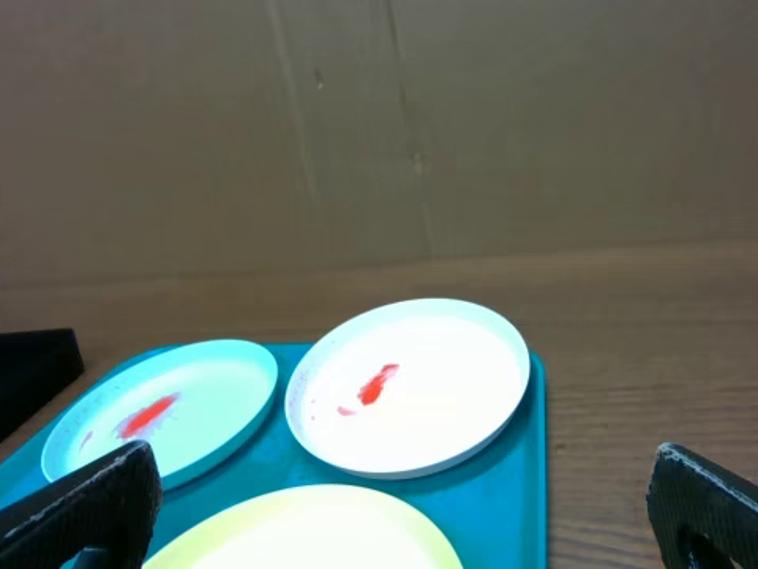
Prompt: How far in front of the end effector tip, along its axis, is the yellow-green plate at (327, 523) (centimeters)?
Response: Approx. 14.1 centimeters.

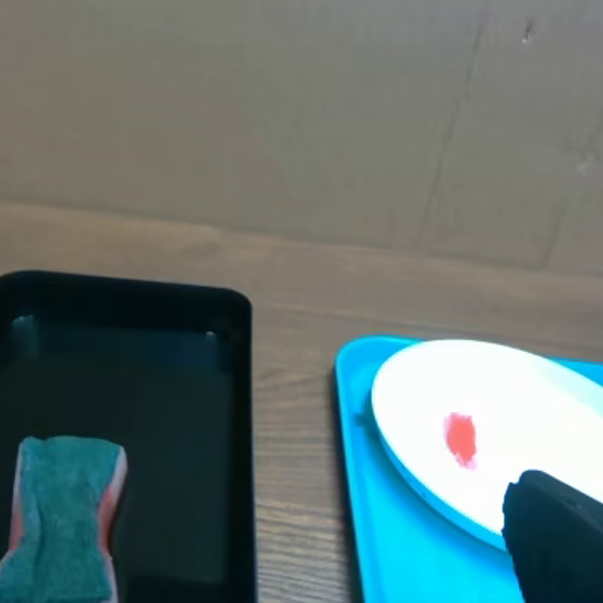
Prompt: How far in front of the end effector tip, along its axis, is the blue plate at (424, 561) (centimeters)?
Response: Approx. 12.0 centimeters.

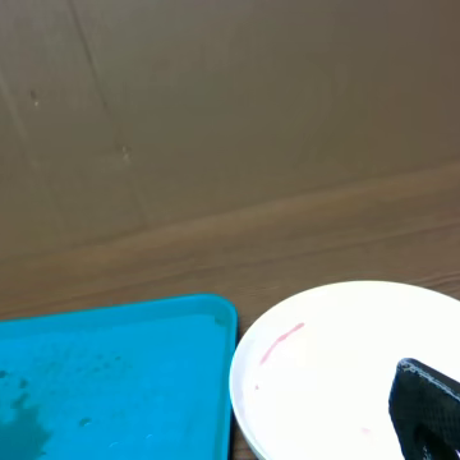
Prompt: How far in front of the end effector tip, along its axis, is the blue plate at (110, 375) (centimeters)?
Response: Approx. 21.6 centimeters.

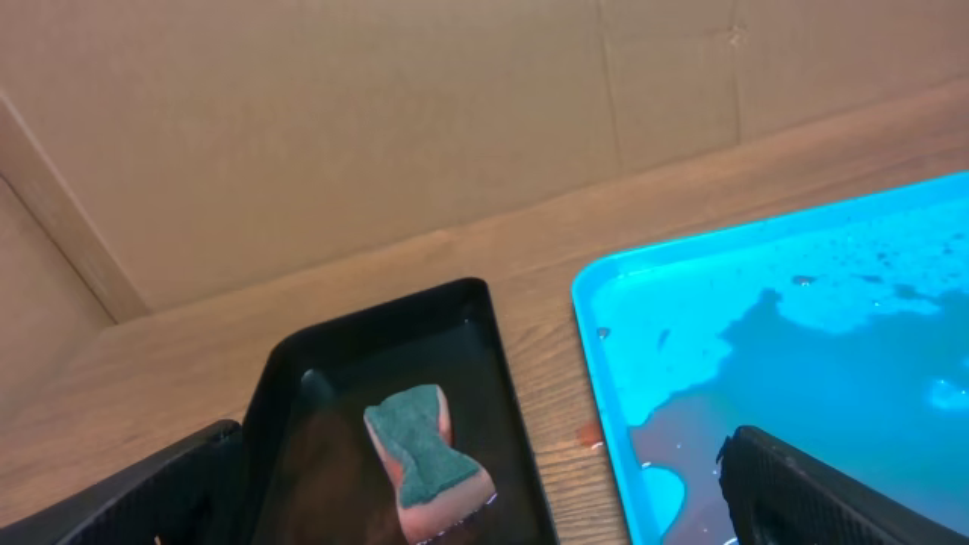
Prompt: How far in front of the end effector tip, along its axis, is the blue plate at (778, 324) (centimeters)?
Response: Approx. 20.9 centimeters.

